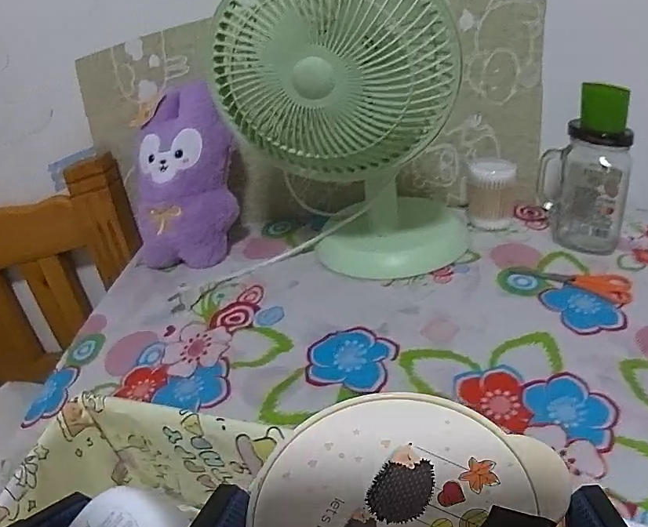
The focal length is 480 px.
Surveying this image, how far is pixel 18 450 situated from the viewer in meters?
0.350

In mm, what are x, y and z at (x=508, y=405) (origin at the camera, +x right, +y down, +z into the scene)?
(129, 98, 310)

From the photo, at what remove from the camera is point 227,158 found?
0.561 meters

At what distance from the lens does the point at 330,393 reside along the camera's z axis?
13.83 inches

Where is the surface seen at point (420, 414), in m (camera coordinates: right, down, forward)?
(0.025, 0.039, 0.120)

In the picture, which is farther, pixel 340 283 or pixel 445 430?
pixel 340 283

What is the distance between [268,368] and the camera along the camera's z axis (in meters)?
0.388

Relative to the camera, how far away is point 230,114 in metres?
0.426

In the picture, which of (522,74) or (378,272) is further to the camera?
(522,74)

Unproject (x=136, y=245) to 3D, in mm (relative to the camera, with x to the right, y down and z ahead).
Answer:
(-272, -35, 666)

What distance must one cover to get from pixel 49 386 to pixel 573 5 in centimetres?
71.3

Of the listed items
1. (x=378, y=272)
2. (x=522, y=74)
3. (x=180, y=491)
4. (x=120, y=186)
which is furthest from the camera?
(x=120, y=186)

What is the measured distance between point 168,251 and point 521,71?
47.3 centimetres

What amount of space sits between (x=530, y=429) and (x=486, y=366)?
70 mm

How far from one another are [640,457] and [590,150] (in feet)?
1.030

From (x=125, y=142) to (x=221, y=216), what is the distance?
0.682ft

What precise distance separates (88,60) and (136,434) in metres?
0.544

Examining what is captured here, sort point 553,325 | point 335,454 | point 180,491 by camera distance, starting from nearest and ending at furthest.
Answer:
point 335,454 → point 180,491 → point 553,325

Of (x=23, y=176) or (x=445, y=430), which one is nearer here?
(x=445, y=430)

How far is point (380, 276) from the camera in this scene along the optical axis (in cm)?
48.0

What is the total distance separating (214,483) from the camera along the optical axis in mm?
232

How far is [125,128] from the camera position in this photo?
0.610 metres

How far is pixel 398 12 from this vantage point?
1.064ft
